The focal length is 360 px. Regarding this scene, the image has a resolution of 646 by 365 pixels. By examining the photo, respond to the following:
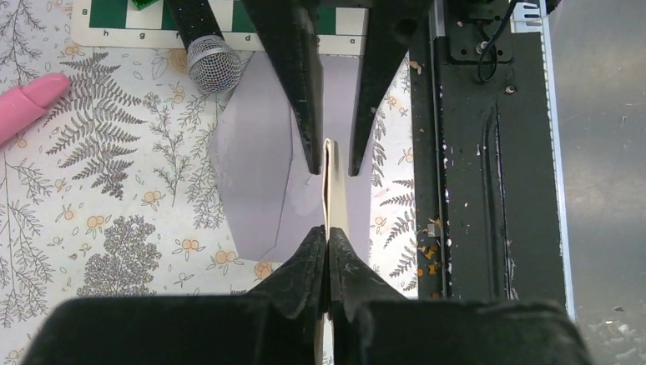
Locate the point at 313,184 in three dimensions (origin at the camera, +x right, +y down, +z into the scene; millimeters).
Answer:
(-9, 2, 366)

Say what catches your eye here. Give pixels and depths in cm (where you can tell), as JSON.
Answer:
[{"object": "letter", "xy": [335, 191]}, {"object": "microphone", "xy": [203, 45], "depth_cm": 33.7}]

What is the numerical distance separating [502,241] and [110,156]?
40.9 centimetres

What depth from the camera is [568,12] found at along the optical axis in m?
0.400

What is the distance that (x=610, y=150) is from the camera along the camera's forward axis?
37.8 cm

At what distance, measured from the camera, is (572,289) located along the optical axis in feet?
1.171

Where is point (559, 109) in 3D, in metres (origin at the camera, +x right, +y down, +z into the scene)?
(0.259, -0.080, 0.383)

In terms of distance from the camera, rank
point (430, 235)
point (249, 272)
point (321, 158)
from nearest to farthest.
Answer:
point (321, 158)
point (249, 272)
point (430, 235)

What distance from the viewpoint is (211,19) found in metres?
0.357

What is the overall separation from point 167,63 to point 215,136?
0.095 m

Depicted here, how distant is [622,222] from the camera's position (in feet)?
1.207

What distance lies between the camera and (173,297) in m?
0.034

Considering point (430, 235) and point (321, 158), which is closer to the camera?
point (321, 158)

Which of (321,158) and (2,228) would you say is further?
(2,228)

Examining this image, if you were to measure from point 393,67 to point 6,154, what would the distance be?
417 millimetres

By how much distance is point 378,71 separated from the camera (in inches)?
5.05

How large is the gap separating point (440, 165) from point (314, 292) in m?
0.327

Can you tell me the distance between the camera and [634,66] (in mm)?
393
